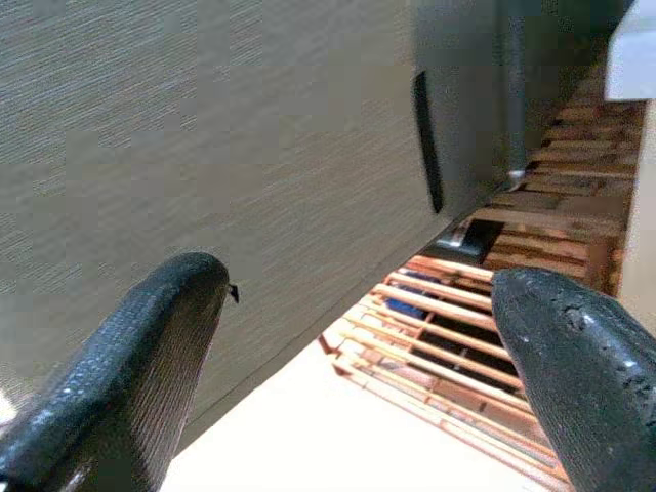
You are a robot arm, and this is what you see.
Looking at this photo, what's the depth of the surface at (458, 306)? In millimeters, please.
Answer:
672 millimeters.
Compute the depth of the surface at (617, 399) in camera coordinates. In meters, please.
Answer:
0.061 meters.
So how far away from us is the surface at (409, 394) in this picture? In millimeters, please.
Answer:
869 millimeters.
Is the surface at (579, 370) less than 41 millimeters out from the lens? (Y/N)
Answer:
N.
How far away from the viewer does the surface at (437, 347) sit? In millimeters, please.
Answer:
757 millimeters.
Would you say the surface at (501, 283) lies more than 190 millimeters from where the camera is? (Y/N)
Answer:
N.
